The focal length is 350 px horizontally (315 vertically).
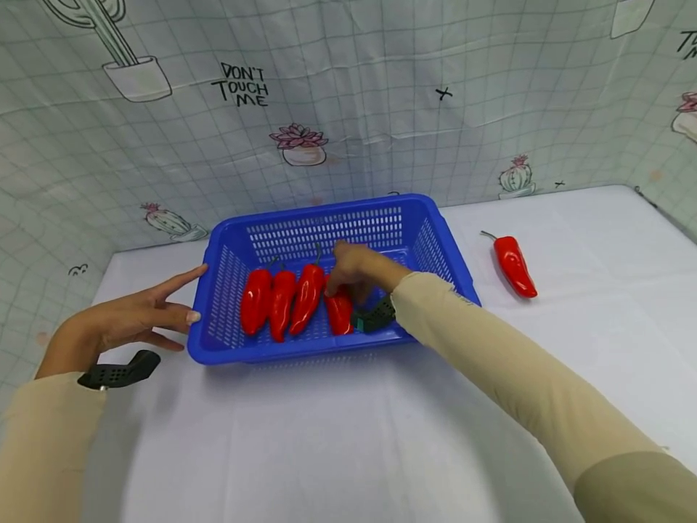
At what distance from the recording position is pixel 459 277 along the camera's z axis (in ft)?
1.455

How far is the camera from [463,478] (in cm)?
38.4

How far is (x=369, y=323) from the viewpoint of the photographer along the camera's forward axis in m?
0.398

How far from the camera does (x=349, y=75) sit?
0.441 meters

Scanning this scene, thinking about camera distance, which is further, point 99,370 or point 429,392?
point 429,392

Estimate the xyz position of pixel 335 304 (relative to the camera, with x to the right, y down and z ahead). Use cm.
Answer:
(-1.8, 6.9, 51.0)

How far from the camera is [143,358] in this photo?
37.6 centimetres

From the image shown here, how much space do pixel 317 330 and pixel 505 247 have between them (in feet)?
1.093

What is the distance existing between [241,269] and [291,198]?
0.159m

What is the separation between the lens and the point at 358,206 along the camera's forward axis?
1.884 feet

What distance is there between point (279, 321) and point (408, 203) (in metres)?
0.282

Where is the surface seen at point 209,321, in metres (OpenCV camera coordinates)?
(-0.176, 0.085, 0.448)

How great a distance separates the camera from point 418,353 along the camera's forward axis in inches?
19.21

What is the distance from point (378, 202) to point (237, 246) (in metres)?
0.237

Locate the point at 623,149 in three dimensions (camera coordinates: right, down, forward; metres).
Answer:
(0.482, -0.219, 0.620)

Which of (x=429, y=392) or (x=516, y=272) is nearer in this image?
(x=429, y=392)

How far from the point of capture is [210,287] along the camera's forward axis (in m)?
0.472

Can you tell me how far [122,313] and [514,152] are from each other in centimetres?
61.2

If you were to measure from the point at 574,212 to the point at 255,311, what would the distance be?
589mm

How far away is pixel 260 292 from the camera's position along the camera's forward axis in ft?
1.780

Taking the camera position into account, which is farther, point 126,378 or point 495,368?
point 126,378

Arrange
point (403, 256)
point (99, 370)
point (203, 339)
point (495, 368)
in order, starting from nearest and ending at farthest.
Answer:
point (495, 368), point (99, 370), point (203, 339), point (403, 256)

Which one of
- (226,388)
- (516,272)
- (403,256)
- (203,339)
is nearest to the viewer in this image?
(203,339)
